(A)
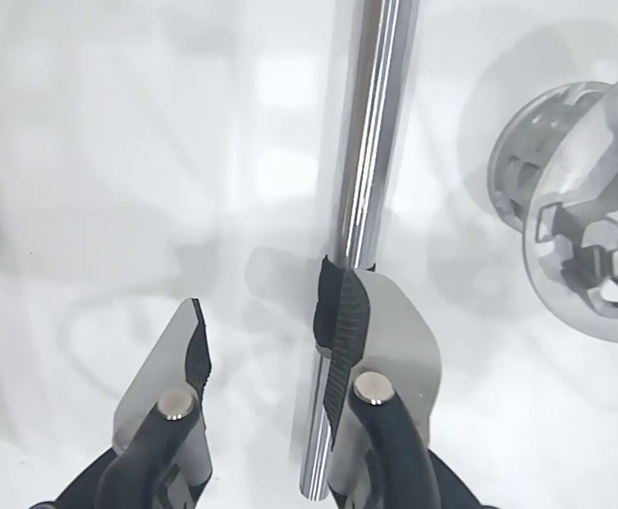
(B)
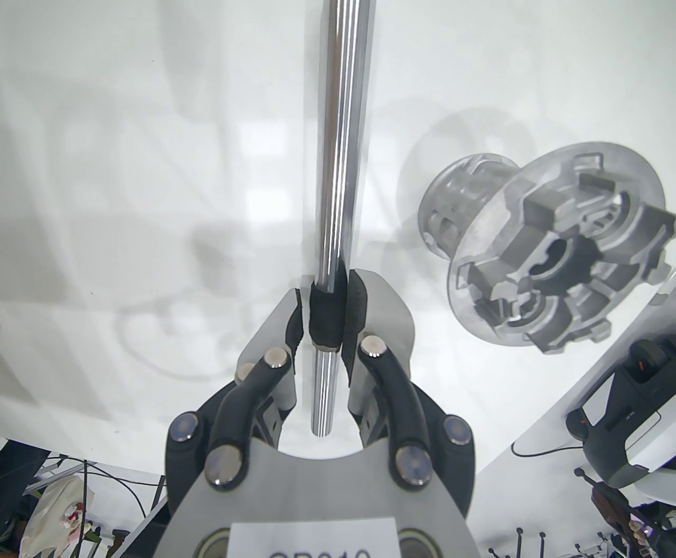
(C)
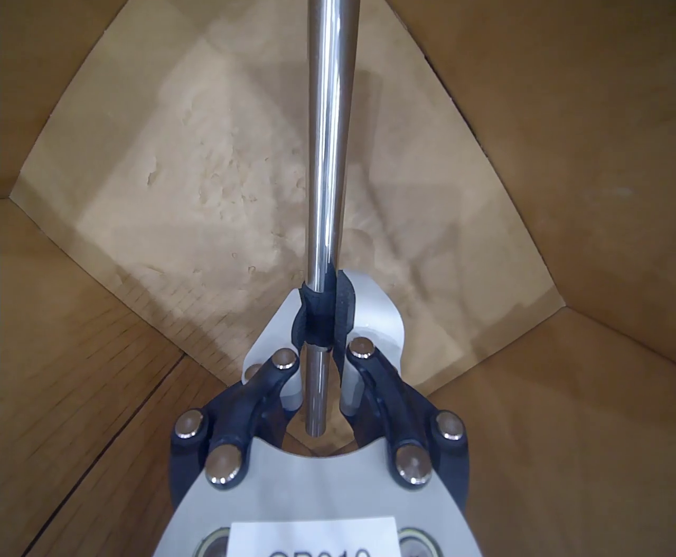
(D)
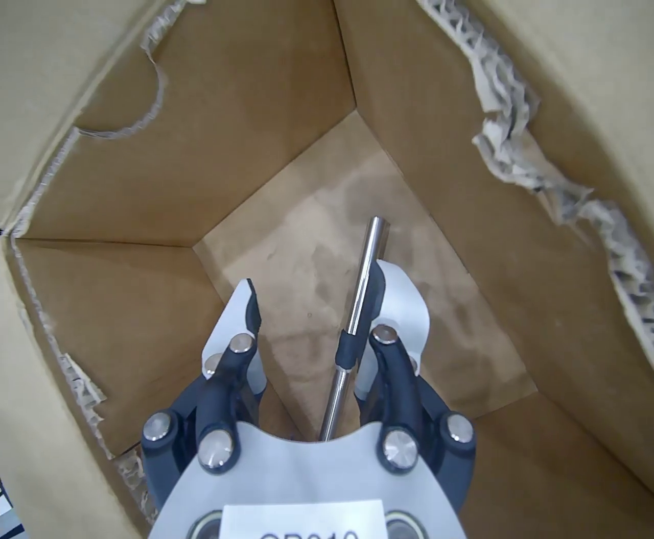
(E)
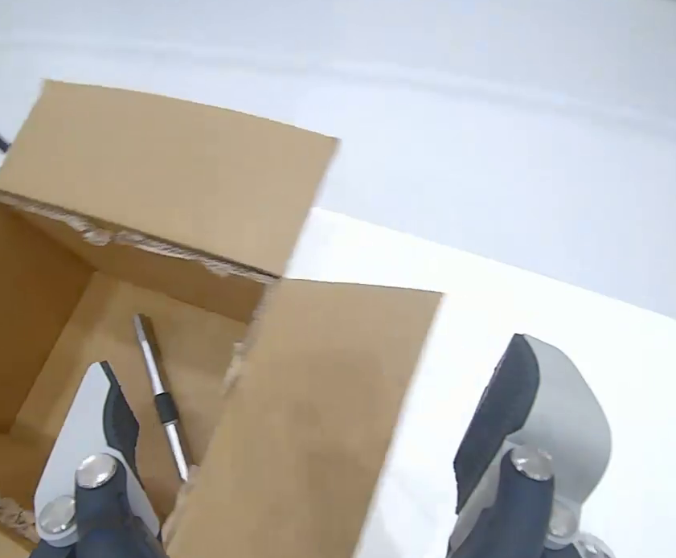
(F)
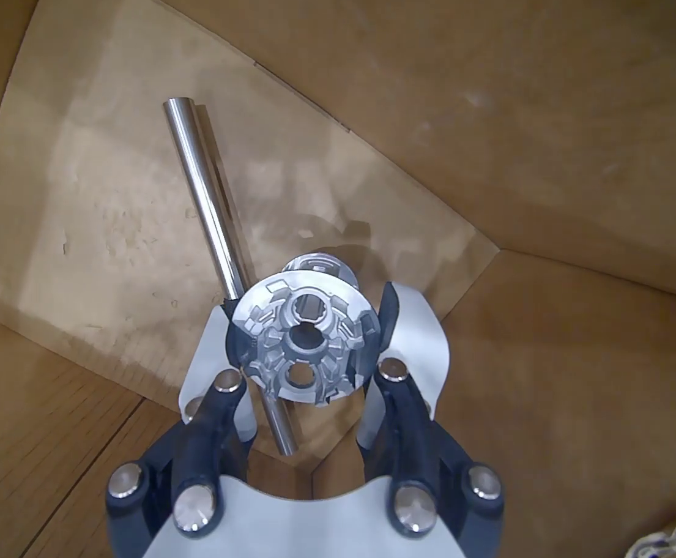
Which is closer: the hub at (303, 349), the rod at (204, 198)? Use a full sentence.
Out of the hub at (303, 349) and the rod at (204, 198), closest to the camera is the hub.

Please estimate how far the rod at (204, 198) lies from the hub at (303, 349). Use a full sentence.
The real-world distance between the rod at (204, 198) and the hub at (303, 349) is approximately 0.097 meters.

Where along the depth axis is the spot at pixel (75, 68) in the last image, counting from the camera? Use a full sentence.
From where the picture was taken, the spot at pixel (75, 68) in the last image is about 0.137 meters away.

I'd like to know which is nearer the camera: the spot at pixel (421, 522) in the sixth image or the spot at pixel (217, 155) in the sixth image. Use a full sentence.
The spot at pixel (421, 522) in the sixth image and the spot at pixel (217, 155) in the sixth image differ in depth, and the closer of them is the spot at pixel (421, 522) in the sixth image.

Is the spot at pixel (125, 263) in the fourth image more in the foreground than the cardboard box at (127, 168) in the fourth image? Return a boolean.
false

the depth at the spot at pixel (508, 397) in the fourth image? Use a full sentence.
Seen from the camera, the spot at pixel (508, 397) in the fourth image lies at a depth of 0.199 meters.

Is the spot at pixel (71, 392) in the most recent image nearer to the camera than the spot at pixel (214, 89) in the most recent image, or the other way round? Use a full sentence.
Comparing how far the spot at pixel (214, 89) in the most recent image and the spot at pixel (71, 392) in the most recent image are from the camera, the nearer is the spot at pixel (214, 89) in the most recent image.

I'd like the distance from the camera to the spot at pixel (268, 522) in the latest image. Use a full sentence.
Judging by eye, the spot at pixel (268, 522) in the latest image is 0.053 meters from the camera.

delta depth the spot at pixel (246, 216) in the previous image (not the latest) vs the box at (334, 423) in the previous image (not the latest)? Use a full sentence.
The distance from the camera to the spot at pixel (246, 216) in the previous image (not the latest) minus the distance to the box at (334, 423) in the previous image (not the latest) comes out to 0.078 meters.

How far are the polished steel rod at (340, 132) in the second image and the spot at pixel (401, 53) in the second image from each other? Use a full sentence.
The straight-line distance between the polished steel rod at (340, 132) in the second image and the spot at pixel (401, 53) in the second image is 0.033 meters.

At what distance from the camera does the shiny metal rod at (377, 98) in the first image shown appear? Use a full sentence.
Looking through the camera, the shiny metal rod at (377, 98) in the first image shown is about 0.122 meters away.

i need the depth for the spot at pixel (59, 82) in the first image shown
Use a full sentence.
The camera sees the spot at pixel (59, 82) in the first image shown at a depth of 0.135 meters.

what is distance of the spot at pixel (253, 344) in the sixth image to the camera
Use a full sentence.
The depth of the spot at pixel (253, 344) in the sixth image is 0.100 meters.

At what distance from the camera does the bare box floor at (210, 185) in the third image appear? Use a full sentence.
Seen from the camera, the bare box floor at (210, 185) in the third image lies at a depth of 0.135 meters.

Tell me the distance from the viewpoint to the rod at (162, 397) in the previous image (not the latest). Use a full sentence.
The distance between the camera and the rod at (162, 397) in the previous image (not the latest) comes out to 0.383 meters.

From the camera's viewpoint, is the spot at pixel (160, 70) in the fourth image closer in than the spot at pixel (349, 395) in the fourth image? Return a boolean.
true

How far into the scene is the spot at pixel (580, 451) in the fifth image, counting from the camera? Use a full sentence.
The depth of the spot at pixel (580, 451) in the fifth image is 0.075 meters.

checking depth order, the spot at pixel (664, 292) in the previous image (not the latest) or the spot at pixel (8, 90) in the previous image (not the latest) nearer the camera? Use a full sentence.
Looking at the spot at pixel (664, 292) in the previous image (not the latest) and the spot at pixel (8, 90) in the previous image (not the latest), what sits nearer the lens is the spot at pixel (664, 292) in the previous image (not the latest).

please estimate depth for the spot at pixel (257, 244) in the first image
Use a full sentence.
The scene depth at the spot at pixel (257, 244) in the first image is 0.151 meters.

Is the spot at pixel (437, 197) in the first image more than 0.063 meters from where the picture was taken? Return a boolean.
true

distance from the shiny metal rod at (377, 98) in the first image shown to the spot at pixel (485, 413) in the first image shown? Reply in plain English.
Straight-line distance, the shiny metal rod at (377, 98) in the first image shown to the spot at pixel (485, 413) in the first image shown: 0.134 meters.

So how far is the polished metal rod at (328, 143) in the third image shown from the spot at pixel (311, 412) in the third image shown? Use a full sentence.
The distance separating the polished metal rod at (328, 143) in the third image shown and the spot at pixel (311, 412) in the third image shown is roughly 0.151 meters.

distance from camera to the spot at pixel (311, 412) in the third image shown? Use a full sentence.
The distance between the camera and the spot at pixel (311, 412) in the third image shown comes out to 0.161 meters.

